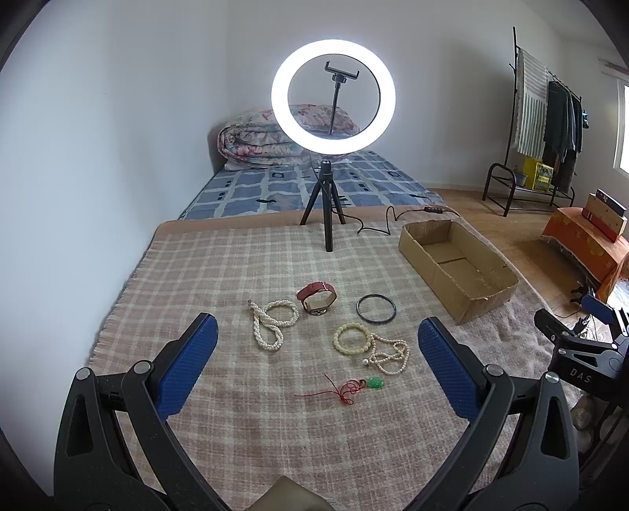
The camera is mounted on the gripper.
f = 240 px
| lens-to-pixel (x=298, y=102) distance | 1482 mm. |
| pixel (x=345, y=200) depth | 850 mm. |
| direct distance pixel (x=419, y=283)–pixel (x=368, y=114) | 1551 mm. |
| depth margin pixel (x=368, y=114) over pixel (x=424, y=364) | 1269 mm. |
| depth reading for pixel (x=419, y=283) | 458 mm. |
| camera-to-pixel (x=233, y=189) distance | 978 mm. |
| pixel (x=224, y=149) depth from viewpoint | 1108 mm. |
